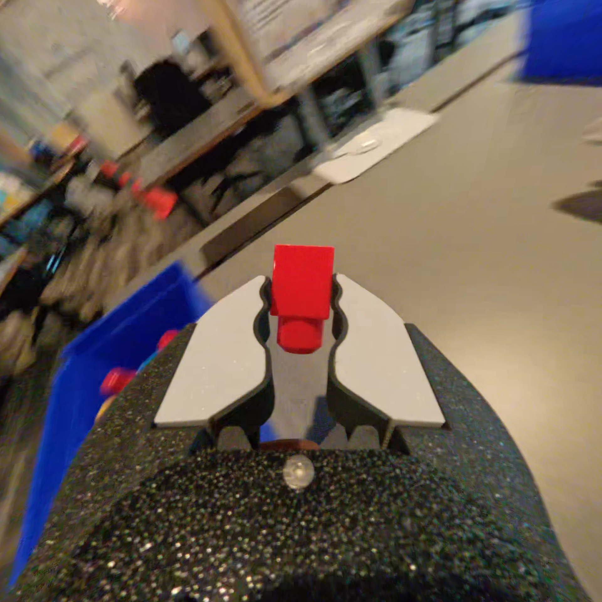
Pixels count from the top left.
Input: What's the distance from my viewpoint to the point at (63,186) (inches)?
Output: Maybe 130.4 in.
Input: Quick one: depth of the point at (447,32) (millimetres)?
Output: Close to 1956 mm.
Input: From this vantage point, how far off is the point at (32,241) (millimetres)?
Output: It's about 3587 mm away.
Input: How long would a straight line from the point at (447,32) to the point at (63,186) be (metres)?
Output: 4.503 m
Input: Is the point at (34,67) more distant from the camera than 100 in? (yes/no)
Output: yes
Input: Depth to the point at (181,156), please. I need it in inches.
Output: Maybe 58.2 in.
